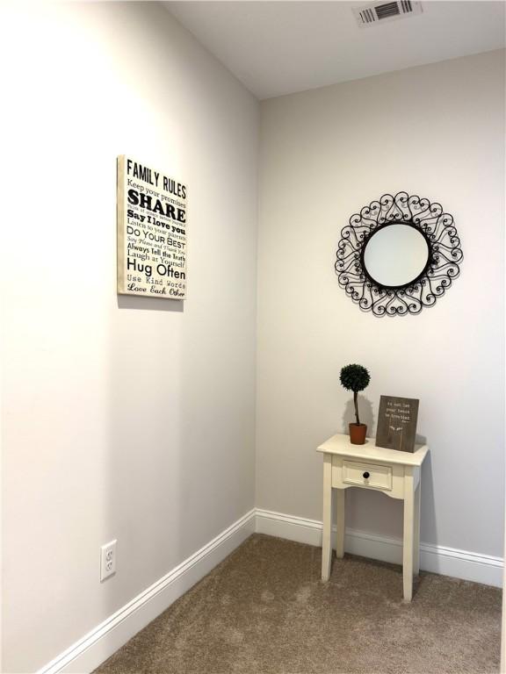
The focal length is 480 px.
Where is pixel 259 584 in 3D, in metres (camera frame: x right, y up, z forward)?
(0.03, -1.12, 2.18)

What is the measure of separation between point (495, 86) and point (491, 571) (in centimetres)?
221

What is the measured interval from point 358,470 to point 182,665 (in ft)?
3.36

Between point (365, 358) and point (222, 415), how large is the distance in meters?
0.79

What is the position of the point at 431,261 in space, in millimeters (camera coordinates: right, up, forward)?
(851, 357, 2283)

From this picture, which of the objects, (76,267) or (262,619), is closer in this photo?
(76,267)

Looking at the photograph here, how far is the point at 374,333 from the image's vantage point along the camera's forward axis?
244 centimetres

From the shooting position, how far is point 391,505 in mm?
2412

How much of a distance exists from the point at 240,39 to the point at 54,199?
1.24m

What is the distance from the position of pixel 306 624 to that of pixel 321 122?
93.1 inches

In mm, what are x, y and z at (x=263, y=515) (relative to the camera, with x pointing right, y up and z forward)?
(62, -1017, 2729)

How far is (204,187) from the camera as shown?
7.24ft

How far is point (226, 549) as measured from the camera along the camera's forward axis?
2.43 meters

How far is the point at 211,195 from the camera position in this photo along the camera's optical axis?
2.26 meters

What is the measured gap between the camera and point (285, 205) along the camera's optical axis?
2637 mm

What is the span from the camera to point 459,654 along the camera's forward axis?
1738 millimetres

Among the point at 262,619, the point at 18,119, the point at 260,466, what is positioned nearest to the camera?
the point at 18,119

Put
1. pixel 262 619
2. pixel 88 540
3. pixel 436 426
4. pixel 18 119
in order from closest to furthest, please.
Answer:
1. pixel 18 119
2. pixel 88 540
3. pixel 262 619
4. pixel 436 426

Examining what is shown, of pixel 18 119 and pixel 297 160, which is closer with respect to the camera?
pixel 18 119

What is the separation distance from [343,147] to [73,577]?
88.8 inches

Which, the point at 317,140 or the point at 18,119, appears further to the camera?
the point at 317,140

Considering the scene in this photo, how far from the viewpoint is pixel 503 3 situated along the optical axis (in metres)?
1.84

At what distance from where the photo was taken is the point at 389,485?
2.09 metres
